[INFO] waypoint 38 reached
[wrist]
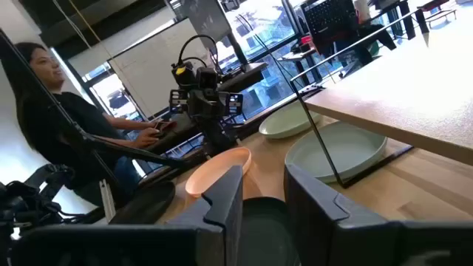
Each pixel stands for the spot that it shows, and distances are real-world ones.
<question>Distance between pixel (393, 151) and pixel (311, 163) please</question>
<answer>139 mm</answer>
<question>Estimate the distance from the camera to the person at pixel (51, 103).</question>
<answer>666 mm</answer>
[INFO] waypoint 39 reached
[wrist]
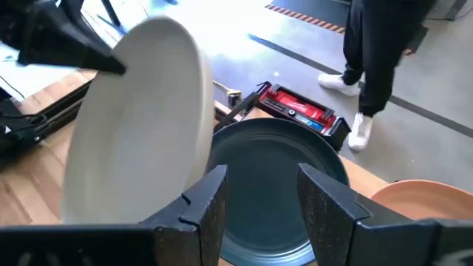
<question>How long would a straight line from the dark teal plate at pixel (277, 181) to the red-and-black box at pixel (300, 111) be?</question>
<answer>926 mm</answer>
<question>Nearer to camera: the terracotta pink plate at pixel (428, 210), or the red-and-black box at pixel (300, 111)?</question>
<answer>the terracotta pink plate</answer>
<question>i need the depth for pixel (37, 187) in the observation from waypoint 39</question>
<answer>508 mm</answer>
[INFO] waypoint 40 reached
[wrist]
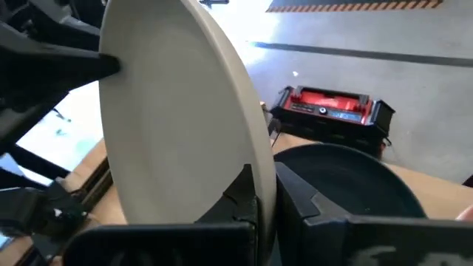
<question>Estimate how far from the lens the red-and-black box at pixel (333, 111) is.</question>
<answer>1082 mm</answer>
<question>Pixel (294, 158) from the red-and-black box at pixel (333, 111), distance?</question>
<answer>866 mm</answer>
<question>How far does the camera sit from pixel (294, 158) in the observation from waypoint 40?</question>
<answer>301 mm</answer>
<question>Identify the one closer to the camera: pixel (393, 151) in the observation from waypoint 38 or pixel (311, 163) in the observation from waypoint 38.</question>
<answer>pixel (393, 151) in the observation from waypoint 38</answer>
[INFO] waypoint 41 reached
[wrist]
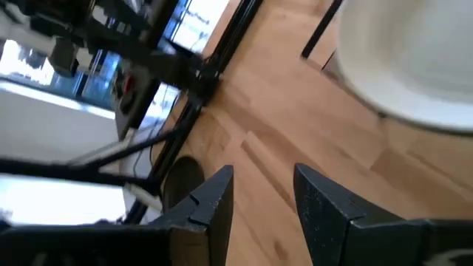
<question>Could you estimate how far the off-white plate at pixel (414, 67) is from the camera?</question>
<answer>170 mm</answer>
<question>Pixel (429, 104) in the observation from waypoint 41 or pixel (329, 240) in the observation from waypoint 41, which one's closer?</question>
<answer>pixel (329, 240) in the observation from waypoint 41</answer>
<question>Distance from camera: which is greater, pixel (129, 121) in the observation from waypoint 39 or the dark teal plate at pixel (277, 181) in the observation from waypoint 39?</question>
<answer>the dark teal plate at pixel (277, 181) in the observation from waypoint 39</answer>
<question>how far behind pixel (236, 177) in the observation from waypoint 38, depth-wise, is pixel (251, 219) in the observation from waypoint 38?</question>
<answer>291 mm</answer>
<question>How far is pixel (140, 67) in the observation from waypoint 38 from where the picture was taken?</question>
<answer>3176 mm</answer>
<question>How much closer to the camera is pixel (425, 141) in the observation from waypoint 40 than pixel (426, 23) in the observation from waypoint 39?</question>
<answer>1008 mm</answer>
